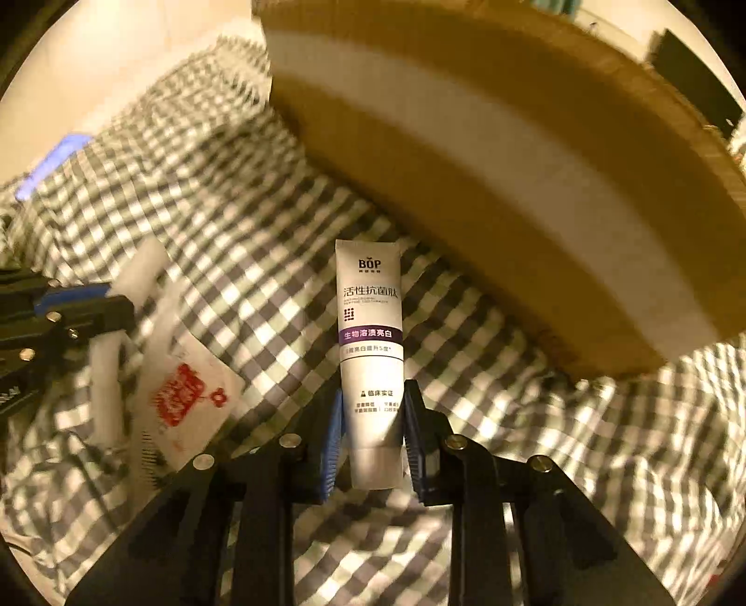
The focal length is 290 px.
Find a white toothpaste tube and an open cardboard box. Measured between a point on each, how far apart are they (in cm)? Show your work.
White toothpaste tube: pixel (371, 354), depth: about 11.2 cm
Open cardboard box: pixel (490, 154), depth: about 8.3 cm
Offset in the image plane: about 8.3 cm
Depth offset = 11.2 - 8.3 = 2.9 cm
Total distance = sqrt(offset in the image plane^2 + depth offset^2) = sqrt(8.3^2 + 2.9^2) = 8.8 cm
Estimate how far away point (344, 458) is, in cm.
12.8
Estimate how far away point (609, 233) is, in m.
0.07
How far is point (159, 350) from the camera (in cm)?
14.2
